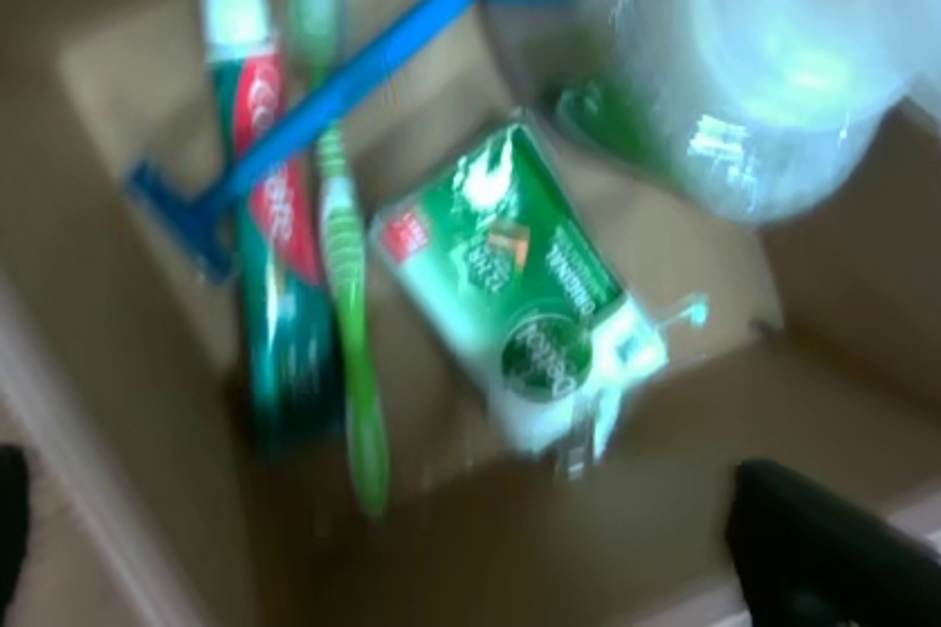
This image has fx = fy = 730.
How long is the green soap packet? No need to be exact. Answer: 92 mm
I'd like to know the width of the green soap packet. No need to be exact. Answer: 52 mm
